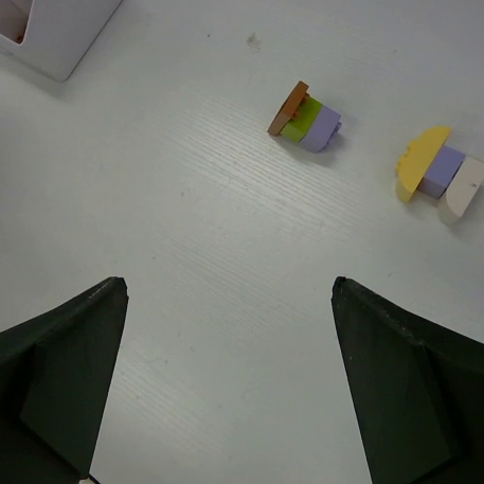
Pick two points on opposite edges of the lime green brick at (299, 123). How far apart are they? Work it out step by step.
Real size: about 3.9 cm
Edge pixels: (289, 138), (317, 101)
Size in the image = sqrt((317 - 289)^2 + (138 - 101)^2) = 46 px
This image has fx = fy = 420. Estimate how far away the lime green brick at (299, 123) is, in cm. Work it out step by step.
Distance = focal length * real size / size in the image = 420 * 3.9 / 46 = 35.6 cm
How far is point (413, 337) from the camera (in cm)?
8.8
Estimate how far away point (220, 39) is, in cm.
44.1
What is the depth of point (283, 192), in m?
0.386
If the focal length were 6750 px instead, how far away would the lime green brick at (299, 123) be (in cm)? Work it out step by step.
Distance = focal length * real size / size in the image = 6750 * 3.9 / 46 = 572.3 cm
